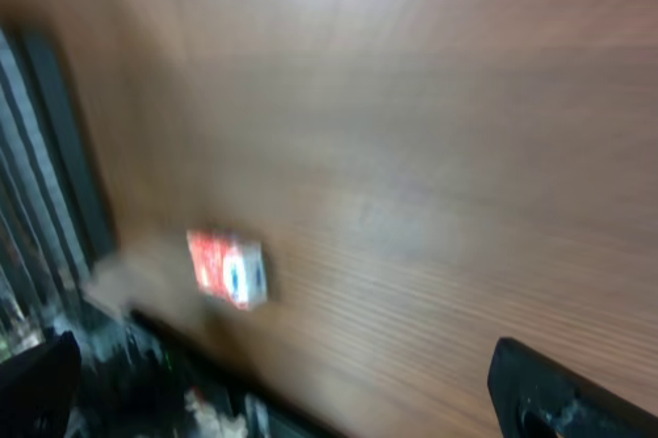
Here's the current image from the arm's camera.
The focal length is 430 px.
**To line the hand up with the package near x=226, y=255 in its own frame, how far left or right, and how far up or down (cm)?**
5.3 cm left, 12.6 cm down.

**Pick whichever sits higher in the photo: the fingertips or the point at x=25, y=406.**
The fingertips.

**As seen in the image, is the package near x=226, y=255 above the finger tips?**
Yes.

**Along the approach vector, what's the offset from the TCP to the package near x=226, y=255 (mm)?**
246 mm.

